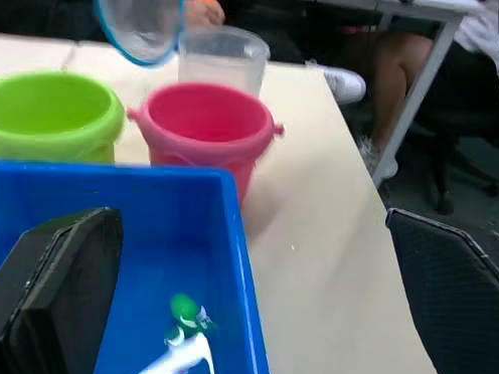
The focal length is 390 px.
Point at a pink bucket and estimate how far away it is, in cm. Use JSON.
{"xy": [193, 125], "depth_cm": 35.9}
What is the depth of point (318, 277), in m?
0.331
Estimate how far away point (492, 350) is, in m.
0.064
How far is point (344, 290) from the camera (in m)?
0.324
